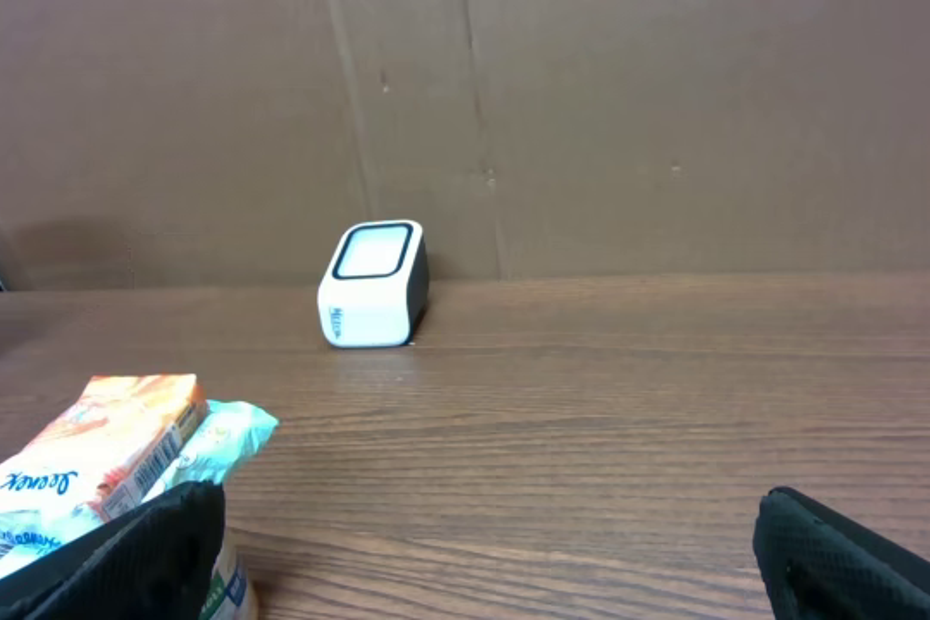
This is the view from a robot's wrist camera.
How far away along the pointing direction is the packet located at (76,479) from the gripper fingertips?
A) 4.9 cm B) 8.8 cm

B)

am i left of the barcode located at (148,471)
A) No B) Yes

A)

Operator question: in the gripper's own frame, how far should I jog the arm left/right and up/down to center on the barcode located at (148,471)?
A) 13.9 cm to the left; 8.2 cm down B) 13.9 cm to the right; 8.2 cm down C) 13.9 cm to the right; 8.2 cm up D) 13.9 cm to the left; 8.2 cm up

A)

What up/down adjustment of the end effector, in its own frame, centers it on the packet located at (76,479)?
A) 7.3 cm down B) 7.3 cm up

A)

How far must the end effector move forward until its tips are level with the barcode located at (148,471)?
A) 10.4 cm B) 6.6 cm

A)

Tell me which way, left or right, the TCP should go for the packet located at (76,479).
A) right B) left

B)

